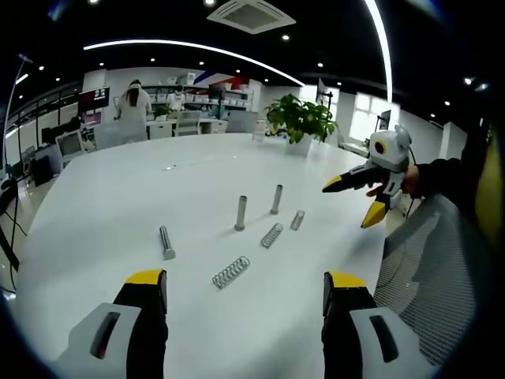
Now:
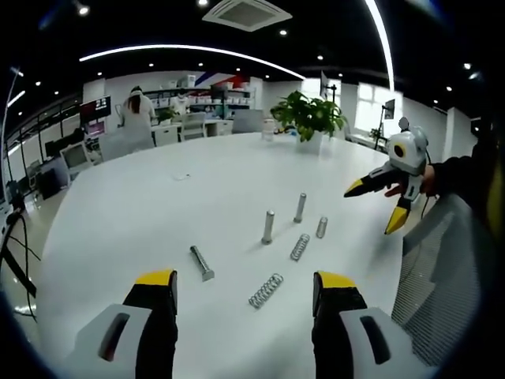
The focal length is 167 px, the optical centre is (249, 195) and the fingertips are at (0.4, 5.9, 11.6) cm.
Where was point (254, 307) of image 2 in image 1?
[217, 287]
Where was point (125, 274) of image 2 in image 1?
[101, 251]
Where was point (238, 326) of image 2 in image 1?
[199, 304]
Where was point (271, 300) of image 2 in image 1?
[235, 282]
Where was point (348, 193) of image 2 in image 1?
[326, 188]
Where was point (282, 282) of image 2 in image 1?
[248, 265]
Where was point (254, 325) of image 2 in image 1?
[218, 306]
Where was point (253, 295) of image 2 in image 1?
[217, 274]
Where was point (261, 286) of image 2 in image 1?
[226, 266]
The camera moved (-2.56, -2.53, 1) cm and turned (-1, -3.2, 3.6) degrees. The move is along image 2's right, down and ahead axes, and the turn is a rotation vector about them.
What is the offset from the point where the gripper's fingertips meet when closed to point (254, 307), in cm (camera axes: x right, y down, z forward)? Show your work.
In image 1: (217, 287)
Lens distortion: too large to triangulate
Depth: about 16.3 cm
Right of the camera: about 0.6 cm
Down from the camera: about 13.0 cm
From the fingertips = (right, down, depth) - fingertips = (0.6, 13.0, 16.3) - (0.4, 5.9, 11.6) = (0.2, 7.1, 4.7) cm
Is that point where the fingertips would close? no
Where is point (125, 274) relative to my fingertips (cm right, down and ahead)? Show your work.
In image 1: (101, 251)
Lens distortion: too large to triangulate
Depth: about 17.5 cm
Right of the camera: about -18.3 cm
Down from the camera: about 11.6 cm
From the fingertips = (right, down, depth) - fingertips = (-18.3, 11.6, 17.5) - (0.4, 5.9, 11.6) = (-18.7, 5.7, 5.9) cm
Is that point where the fingertips would close? no
